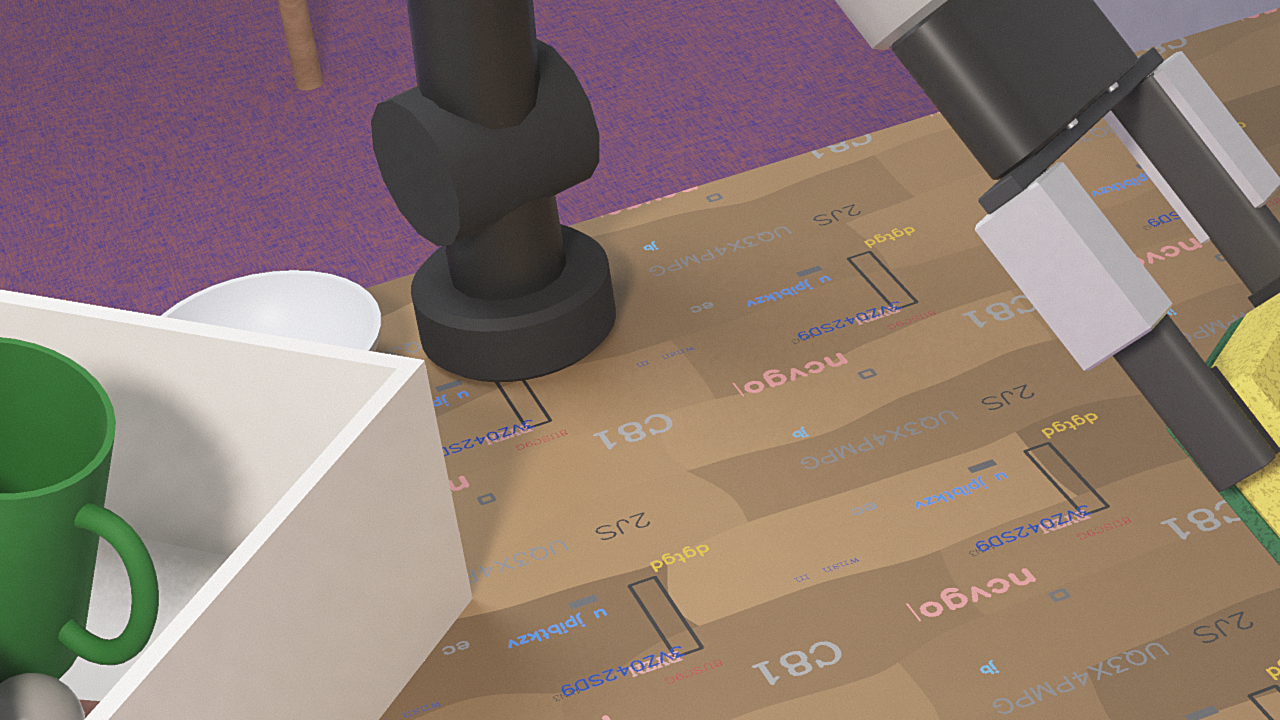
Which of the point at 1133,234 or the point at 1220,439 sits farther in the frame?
the point at 1133,234

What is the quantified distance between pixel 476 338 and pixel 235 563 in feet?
0.980

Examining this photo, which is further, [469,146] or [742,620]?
[469,146]

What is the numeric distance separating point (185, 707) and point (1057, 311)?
1.142 feet

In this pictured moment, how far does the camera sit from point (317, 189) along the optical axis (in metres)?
2.748

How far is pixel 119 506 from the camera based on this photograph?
1254 mm

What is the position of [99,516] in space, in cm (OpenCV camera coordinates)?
(-19.6, 5.7, 104.2)

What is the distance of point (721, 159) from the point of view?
2697mm

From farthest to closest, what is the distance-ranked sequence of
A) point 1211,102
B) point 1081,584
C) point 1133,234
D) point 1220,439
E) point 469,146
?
point 1133,234
point 469,146
point 1081,584
point 1211,102
point 1220,439

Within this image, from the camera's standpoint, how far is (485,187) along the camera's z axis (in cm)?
127.2

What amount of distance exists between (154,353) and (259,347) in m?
0.056

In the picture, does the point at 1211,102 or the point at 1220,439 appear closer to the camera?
the point at 1220,439

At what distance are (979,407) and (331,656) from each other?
0.328 metres

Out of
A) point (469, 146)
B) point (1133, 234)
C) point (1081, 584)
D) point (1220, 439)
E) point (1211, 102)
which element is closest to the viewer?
point (1220, 439)

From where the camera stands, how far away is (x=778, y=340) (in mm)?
1330

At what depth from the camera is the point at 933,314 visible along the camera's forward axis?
133.2 centimetres

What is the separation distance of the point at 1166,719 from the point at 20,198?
192.4 cm

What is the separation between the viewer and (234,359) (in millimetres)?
1168

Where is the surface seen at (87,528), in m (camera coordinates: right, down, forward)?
(-0.200, 0.061, 1.045)

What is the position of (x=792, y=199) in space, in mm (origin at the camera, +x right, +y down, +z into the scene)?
(76, -80, 1434)

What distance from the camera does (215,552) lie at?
4.076ft

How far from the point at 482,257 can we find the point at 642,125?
4.830ft

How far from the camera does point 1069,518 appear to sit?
119.2cm
